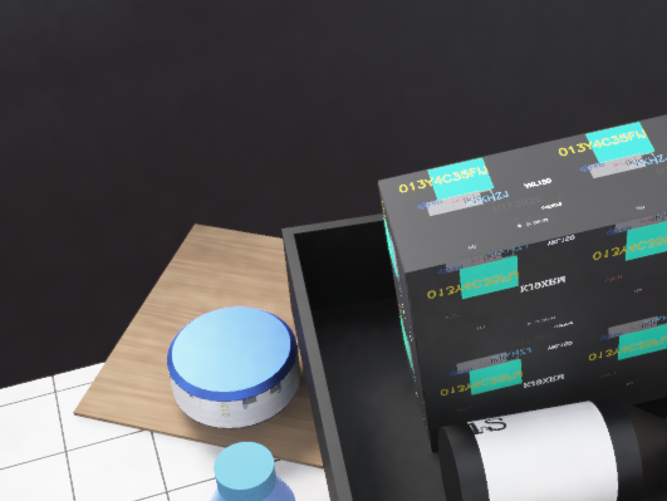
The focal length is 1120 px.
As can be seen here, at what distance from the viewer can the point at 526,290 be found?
1.957ft

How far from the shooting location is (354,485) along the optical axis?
68.1 cm

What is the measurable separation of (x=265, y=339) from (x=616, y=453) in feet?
0.79

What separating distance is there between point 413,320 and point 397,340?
17.6 centimetres

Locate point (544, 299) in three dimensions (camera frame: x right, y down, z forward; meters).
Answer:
(0.115, 0.027, 0.605)

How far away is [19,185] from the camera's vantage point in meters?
1.09

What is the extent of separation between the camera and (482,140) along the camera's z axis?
123.2 centimetres

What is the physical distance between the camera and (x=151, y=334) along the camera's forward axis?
79.7 centimetres

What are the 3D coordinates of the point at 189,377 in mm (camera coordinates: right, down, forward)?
(-92, 81, 715)

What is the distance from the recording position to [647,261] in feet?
1.96

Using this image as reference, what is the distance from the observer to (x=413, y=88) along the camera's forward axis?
1.16 m

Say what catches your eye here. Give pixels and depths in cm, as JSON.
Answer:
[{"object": "can", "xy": [234, 367], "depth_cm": 71.9}]

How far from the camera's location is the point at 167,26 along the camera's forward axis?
103.8 cm

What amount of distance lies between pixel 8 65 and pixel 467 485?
2.028ft
